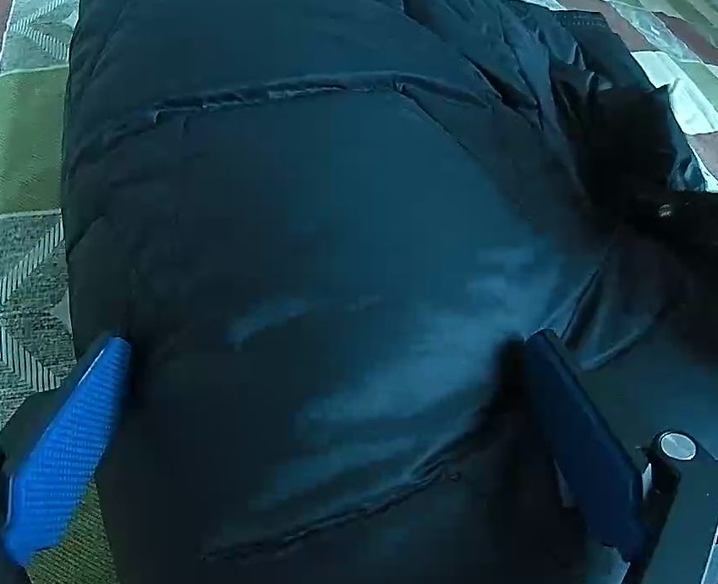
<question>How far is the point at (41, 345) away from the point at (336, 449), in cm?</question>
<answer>14.0 cm.</answer>
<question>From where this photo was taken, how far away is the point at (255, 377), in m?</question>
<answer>0.098 m.</answer>
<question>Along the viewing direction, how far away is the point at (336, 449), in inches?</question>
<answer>3.7 in.</answer>
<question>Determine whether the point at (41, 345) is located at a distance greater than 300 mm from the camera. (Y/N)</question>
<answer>N.</answer>
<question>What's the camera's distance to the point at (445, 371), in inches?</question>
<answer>4.2 in.</answer>
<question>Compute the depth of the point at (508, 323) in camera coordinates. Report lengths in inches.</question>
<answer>4.7 in.</answer>
